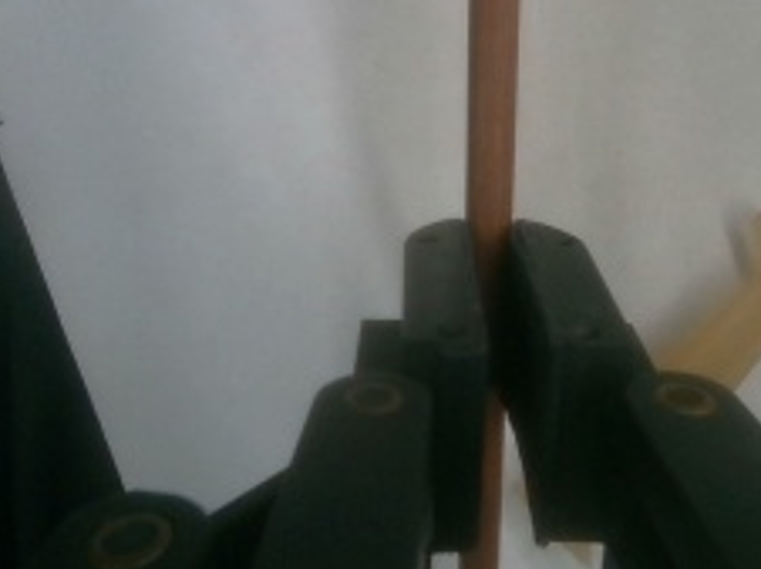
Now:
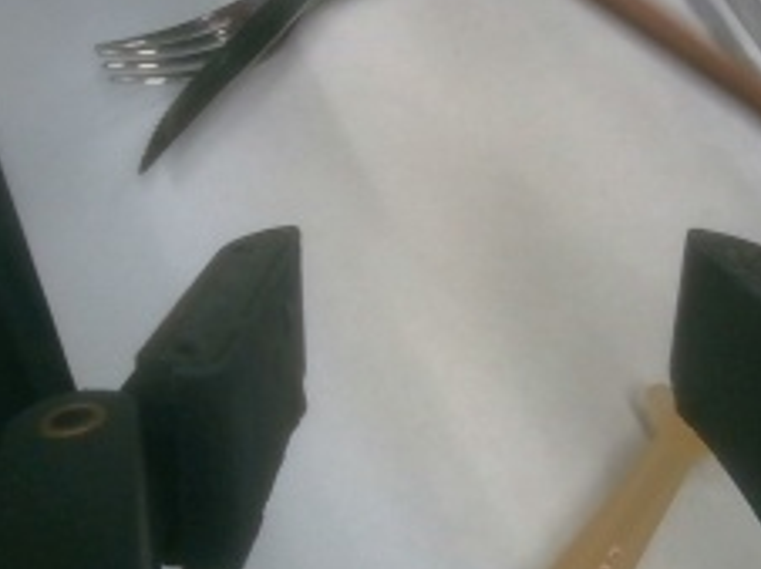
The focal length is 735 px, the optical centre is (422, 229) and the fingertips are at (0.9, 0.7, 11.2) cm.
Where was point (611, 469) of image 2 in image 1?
[689, 304]
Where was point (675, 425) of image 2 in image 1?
out of view
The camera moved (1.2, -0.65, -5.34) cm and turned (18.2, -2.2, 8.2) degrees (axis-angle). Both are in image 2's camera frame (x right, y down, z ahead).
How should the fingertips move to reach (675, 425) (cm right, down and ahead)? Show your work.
Same point in image 1: out of view, so can't triangulate
Depth ≈ 19.3 cm
Right of the camera = (x − centre x) × depth / focal length = (675 − 422) × 19.3 / 735 = 6.6 cm
Down from the camera = (y − centre y) × depth / focal length = (425 − 229) × 19.3 / 735 = 5.1 cm
From the fingertips = (right, down, depth) − fingertips = (6.6, 5.1, 19.3) − (0.9, 0.7, 11.2) = (5.7, 4.4, 8.1) cm
Would closing now pinch that exact spot? no
